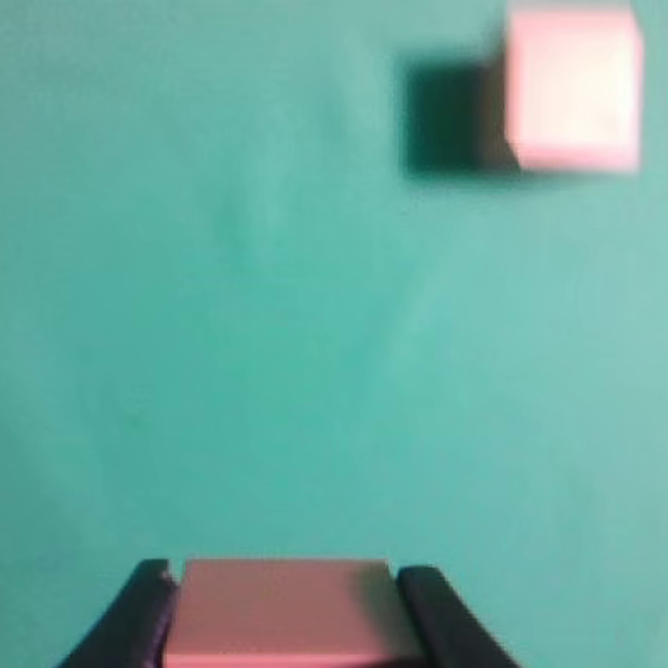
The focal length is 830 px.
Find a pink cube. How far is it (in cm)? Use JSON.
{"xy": [573, 60], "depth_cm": 20.8}
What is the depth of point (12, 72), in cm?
22.1
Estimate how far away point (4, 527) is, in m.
0.24
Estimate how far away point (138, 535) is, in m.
0.24
